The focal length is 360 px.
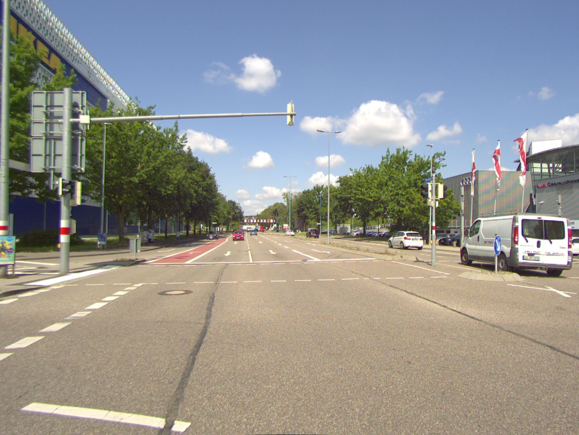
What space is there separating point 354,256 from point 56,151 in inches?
545

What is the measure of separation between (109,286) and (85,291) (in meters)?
0.91

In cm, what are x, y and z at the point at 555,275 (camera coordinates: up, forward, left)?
(-183, 1175, -878)

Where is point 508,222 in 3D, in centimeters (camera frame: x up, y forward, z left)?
(-17, 1183, -728)

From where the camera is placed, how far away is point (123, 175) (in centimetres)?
3427

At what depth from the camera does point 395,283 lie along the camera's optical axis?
395 inches

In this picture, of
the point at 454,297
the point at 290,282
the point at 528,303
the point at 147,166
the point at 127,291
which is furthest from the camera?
the point at 147,166

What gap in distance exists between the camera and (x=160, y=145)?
3609 cm

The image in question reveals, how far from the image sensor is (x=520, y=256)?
11193 millimetres

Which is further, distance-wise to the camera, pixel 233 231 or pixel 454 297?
pixel 233 231

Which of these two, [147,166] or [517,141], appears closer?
[517,141]

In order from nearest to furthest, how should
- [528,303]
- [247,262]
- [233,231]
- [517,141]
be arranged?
[528,303] → [247,262] → [517,141] → [233,231]

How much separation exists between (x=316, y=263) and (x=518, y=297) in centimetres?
864

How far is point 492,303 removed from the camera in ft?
24.4

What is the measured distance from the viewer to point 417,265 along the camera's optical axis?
14.2 metres

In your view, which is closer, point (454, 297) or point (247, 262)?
point (454, 297)

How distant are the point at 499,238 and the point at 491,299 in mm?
5400

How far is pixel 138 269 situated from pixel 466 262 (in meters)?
13.7

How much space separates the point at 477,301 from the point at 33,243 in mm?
32584

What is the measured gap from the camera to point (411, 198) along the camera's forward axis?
4308 centimetres

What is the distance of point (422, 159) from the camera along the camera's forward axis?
151ft

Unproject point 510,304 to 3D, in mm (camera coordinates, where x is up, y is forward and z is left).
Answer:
(-1725, 7359, -4563)

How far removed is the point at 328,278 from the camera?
1115 cm
